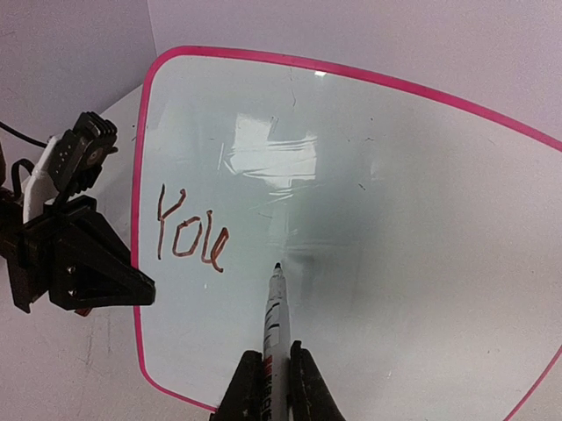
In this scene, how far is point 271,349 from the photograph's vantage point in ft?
0.310

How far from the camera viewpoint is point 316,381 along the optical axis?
0.074m

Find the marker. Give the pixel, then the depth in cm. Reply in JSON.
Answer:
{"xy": [273, 325], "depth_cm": 10.9}

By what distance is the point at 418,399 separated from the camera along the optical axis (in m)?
0.183

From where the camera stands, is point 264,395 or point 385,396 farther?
point 385,396

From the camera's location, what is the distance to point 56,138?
6.16 inches

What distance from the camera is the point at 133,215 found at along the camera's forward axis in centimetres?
18.5

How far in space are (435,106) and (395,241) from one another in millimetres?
75

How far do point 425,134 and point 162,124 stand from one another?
14.6cm

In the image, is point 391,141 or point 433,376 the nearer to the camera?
point 391,141

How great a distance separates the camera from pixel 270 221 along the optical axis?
0.168 m

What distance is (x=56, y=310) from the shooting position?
0.299m

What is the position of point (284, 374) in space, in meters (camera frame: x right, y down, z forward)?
(0.003, 0.048, 0.081)

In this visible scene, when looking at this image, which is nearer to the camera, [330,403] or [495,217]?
[330,403]

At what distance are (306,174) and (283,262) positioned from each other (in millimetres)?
53

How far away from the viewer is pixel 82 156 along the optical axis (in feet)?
0.521

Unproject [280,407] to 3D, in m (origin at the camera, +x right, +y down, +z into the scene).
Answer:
(0.002, 0.050, 0.067)

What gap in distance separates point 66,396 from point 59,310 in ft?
0.361
